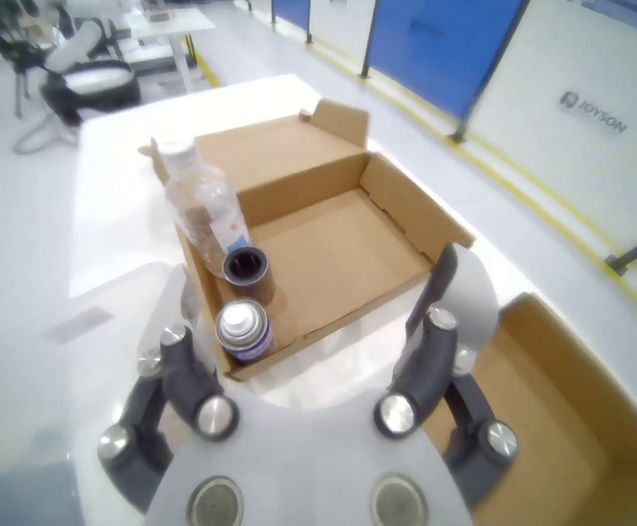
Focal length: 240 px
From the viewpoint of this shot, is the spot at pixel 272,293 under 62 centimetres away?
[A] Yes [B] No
A
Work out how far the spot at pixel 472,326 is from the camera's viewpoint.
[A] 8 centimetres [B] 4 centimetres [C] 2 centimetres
A
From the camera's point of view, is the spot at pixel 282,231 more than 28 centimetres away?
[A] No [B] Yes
B
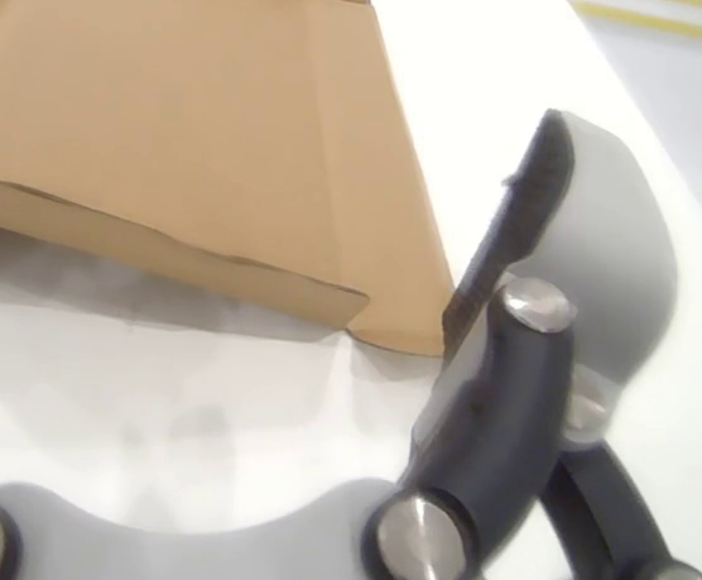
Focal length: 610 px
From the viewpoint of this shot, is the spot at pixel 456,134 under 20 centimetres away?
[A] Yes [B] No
B
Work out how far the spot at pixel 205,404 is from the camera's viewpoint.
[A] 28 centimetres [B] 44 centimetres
A
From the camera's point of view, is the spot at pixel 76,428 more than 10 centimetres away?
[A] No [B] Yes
B
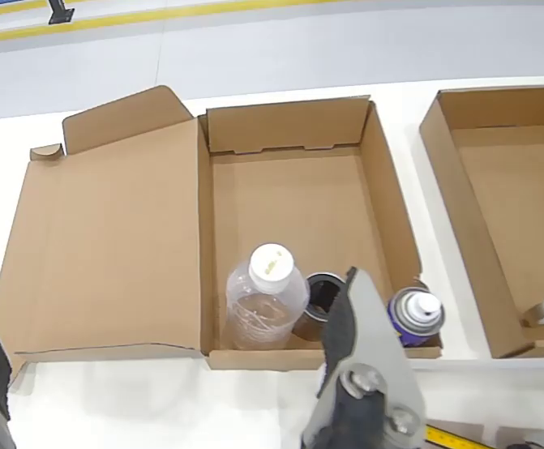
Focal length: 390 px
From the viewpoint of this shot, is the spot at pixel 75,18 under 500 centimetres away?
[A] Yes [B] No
A
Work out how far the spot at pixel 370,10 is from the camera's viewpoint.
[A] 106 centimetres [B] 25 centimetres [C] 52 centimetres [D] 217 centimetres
D
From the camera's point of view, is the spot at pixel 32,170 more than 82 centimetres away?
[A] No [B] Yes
A
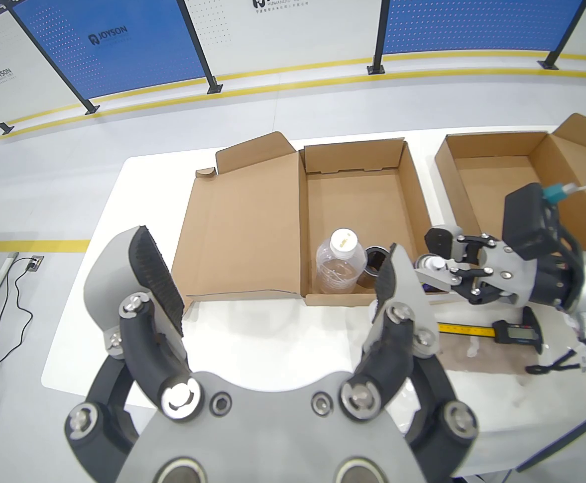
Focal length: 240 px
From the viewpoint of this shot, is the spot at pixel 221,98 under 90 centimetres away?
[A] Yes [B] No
B
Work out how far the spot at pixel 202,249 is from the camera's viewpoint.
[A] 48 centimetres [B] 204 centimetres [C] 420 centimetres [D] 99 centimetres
A
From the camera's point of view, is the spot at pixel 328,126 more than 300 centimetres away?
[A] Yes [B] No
B
